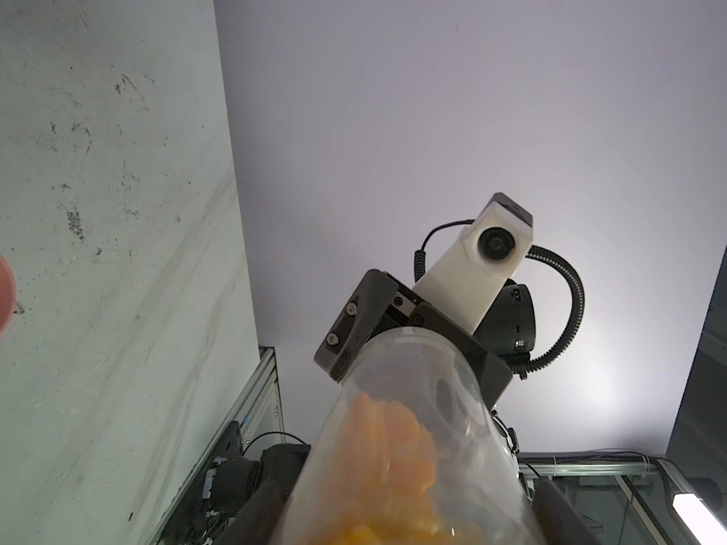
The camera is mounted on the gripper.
Operator: How far from the surface at column 340, row 4 is the surface at column 431, row 4 (cm)? Roughly is fine.
Robot: ~15 cm
Operator: depth of the surface at column 343, row 59
[cm] Roughly is fine.
Robot: ~68 cm
Operator: Not the pixel distance, the real one: how far is the surface at column 695, row 32 from the surface at column 343, row 59 (cm)? Roughly is fine.
Robot: ~61 cm
Operator: Now determine: the surface at column 370, row 302 or the surface at column 702, row 294, which is farther from the camera?
Robot: the surface at column 702, row 294
Operator: Along the viewing direction, how far away is the surface at column 340, row 4 (cm)? Roughly is fine.
Robot: ~66 cm
Operator: Tell me how far into the scene the surface at column 431, row 4 sits, measured from the camera. [cm] Roughly is fine.
Robot: ~65 cm
